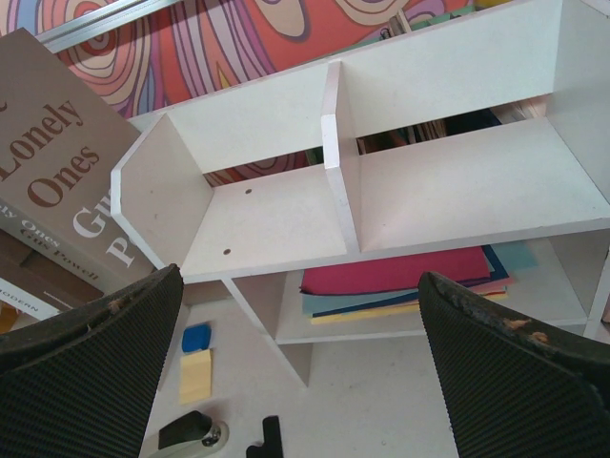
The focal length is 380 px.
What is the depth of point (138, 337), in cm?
11.1
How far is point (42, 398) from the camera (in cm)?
7.1
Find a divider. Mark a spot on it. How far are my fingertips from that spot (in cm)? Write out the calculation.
Where the fingertips would meet: pixel (300, 277), depth ≈ 14.9 cm
Divider: pixel (341, 156), depth ≈ 27.2 cm
Ahead = object depth − fingertip depth = 27.2 − 14.9 = 12.3 cm
Right of the fingertips ≈ 2.9 cm
Down from the fingertips ≈ -7.2 cm
Distance = √(ahead² + right² + down²) = √(12.3² + 2.9² + (-7.2)²) = 14.5 cm
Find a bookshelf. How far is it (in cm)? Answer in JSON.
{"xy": [526, 180], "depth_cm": 31.3}
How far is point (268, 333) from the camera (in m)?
0.424
